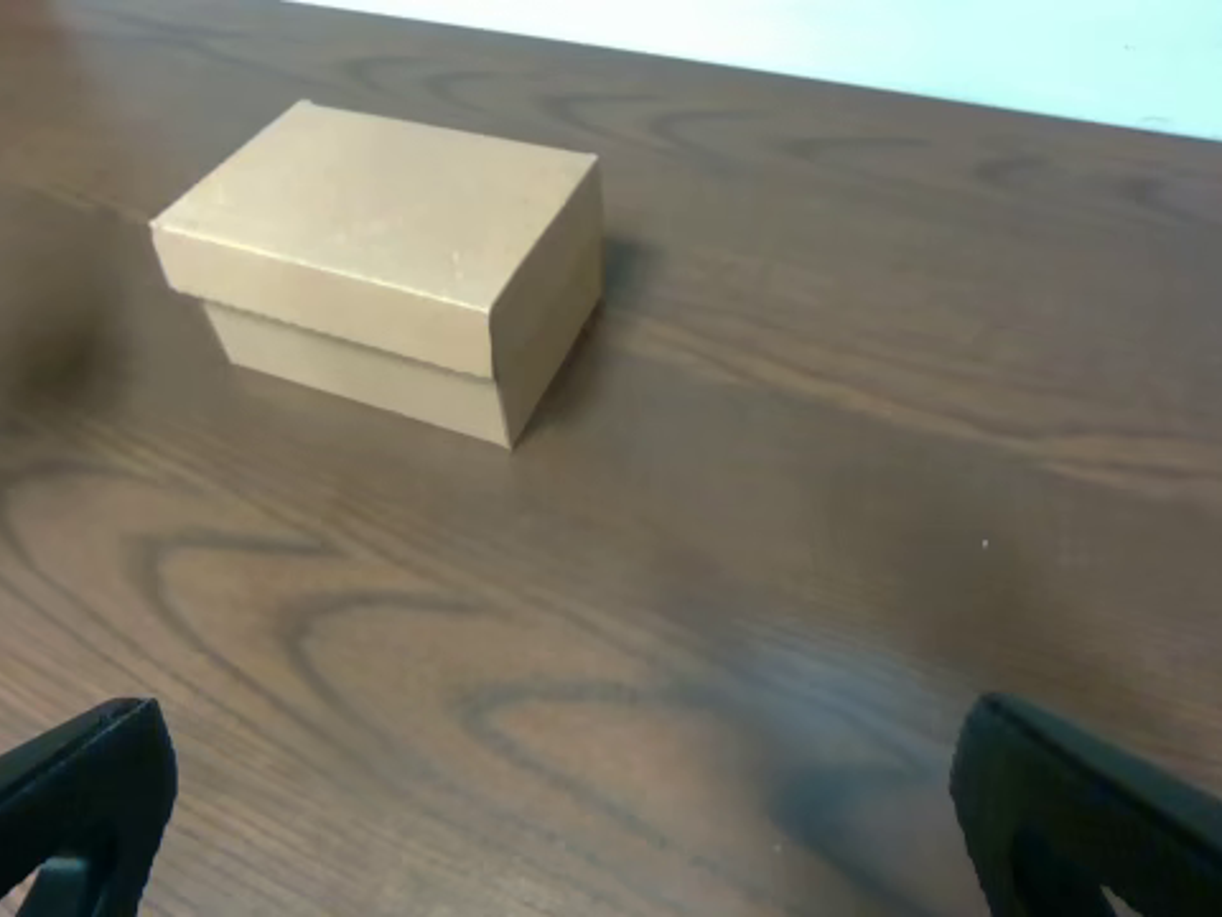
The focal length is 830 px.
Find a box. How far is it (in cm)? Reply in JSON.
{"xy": [380, 245], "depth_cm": 39.9}
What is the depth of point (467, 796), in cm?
33.7
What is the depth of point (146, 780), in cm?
9.3
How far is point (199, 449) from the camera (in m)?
0.463
